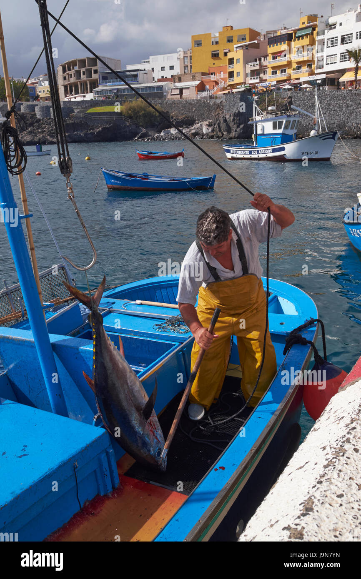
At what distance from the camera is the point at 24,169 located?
11.9ft

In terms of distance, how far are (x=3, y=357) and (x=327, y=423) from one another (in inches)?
136

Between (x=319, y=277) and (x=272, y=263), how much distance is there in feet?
5.98

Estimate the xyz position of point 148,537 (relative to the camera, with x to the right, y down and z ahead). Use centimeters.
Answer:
(-22, 168, 278)

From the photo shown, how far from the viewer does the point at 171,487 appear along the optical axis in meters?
3.29

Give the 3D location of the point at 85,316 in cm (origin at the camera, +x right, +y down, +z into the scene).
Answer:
(-129, 37, 554)

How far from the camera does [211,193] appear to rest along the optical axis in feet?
82.8

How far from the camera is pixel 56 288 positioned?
21.7 feet

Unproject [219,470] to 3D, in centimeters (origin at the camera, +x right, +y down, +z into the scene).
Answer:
(29, 135, 305)

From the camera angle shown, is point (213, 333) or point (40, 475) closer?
point (40, 475)

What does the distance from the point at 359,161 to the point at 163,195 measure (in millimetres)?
18686

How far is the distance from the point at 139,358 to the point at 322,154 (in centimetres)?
3477

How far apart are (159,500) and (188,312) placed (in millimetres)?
1635

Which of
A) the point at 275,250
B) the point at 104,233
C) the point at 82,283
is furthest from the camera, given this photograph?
the point at 104,233

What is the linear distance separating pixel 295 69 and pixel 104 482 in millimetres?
78478

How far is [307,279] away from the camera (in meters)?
11.2

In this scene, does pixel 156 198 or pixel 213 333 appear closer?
pixel 213 333

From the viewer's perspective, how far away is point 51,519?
8.80 ft

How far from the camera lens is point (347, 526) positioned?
1.43 meters

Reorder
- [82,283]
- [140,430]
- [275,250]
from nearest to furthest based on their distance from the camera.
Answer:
1. [140,430]
2. [82,283]
3. [275,250]

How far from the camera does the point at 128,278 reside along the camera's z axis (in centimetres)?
1251

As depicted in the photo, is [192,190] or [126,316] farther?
[192,190]

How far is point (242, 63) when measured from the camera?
244ft
